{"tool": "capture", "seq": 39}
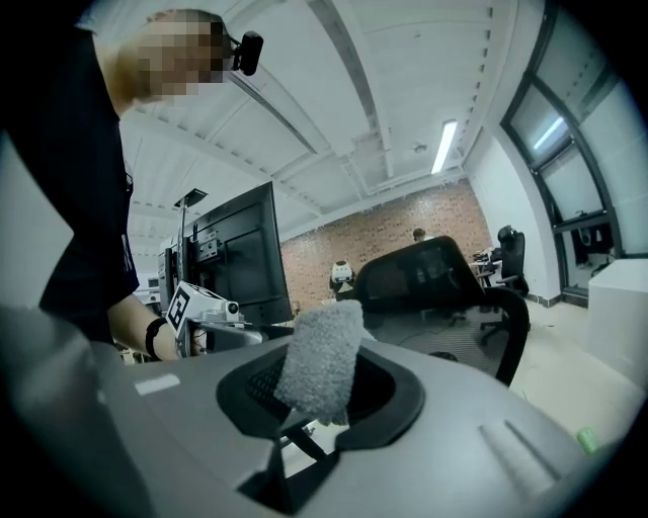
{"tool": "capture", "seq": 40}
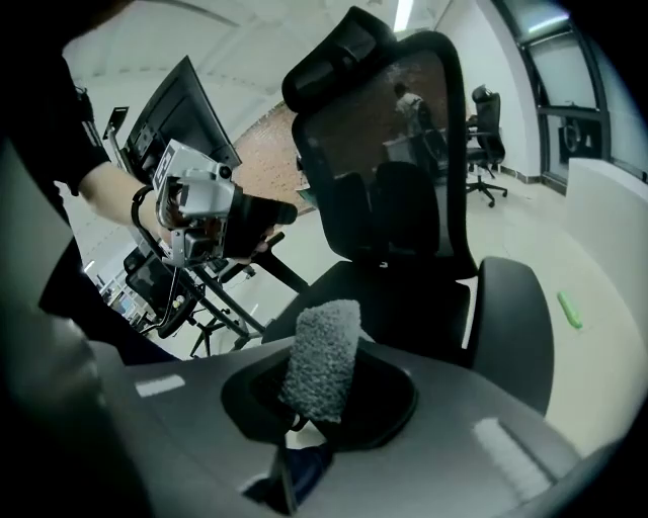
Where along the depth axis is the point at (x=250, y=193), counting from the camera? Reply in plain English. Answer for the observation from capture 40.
The camera is 12.7 feet from the point at (x=250, y=193).
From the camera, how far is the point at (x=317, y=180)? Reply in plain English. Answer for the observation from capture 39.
8.8 feet from the camera.
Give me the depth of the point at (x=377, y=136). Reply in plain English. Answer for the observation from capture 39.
Looks like 6.1 feet.
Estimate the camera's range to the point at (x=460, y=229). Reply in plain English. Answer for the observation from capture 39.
8.4 feet from the camera.
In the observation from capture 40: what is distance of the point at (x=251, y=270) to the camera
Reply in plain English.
Somewhere near 7.4 feet.
